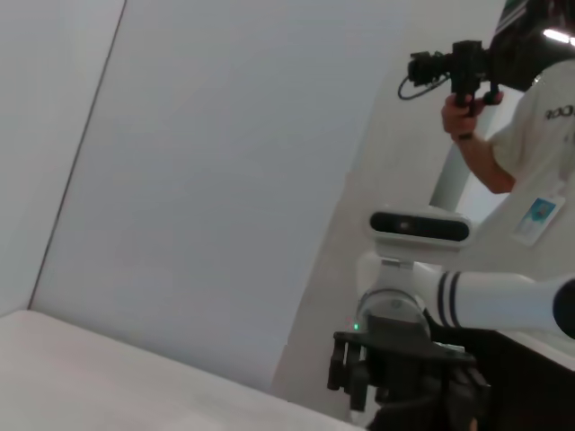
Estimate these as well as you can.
| the surface at (73, 115) depth value | 77.8 centimetres |
| measured depth of the surface at (206, 408) | 68.0 centimetres |
| viewer distance to the surface at (145, 411) | 62.7 centimetres |
| the surface at (73, 115)–the surface at (206, 408) distance | 44.1 centimetres |
| the surface at (48, 107) depth from viewpoint | 70.9 centimetres |
| distance from camera to the surface at (66, 246) | 81.0 centimetres |
